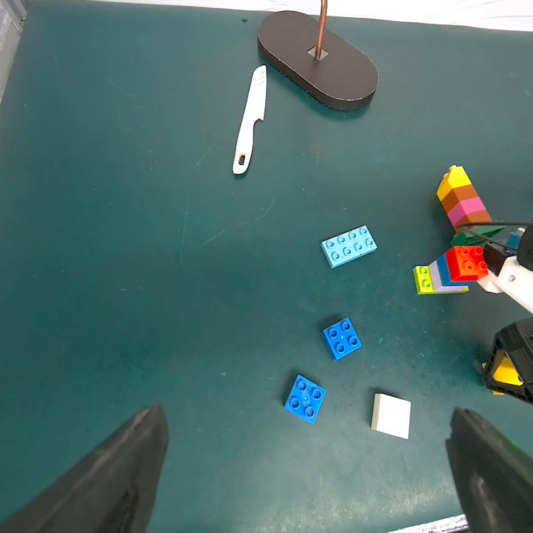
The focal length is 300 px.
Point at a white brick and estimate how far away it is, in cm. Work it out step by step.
Location: (391, 415)
Edge pixels: (372, 413), (410, 418)
Size in pixels = sqrt((410 - 372)^2 + (418 - 413)^2) = 38 px
Physical size: about 3.7 cm
Depth = focal length * physical size / size in pixels = 300 * 3.7 / 38 = 29.2 cm
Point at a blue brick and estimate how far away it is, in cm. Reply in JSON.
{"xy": [341, 338], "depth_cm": 31.8}
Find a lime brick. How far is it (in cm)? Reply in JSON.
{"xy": [422, 279], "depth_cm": 36.4}
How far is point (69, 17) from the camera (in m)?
0.462
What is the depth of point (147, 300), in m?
0.324
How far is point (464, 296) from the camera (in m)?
0.370
